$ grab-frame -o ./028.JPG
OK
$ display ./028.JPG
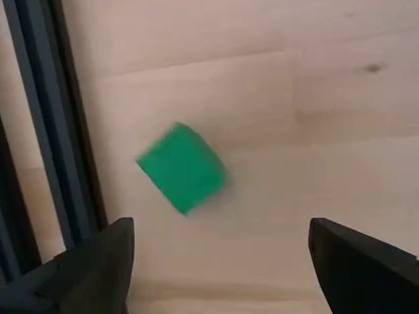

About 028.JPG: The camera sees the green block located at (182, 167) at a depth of 17 cm.
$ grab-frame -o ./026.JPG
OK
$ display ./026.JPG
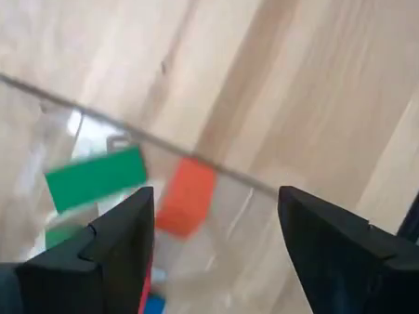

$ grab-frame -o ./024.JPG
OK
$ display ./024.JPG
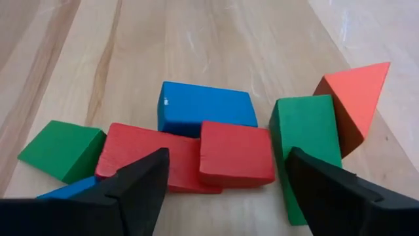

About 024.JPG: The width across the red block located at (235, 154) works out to 4 cm.
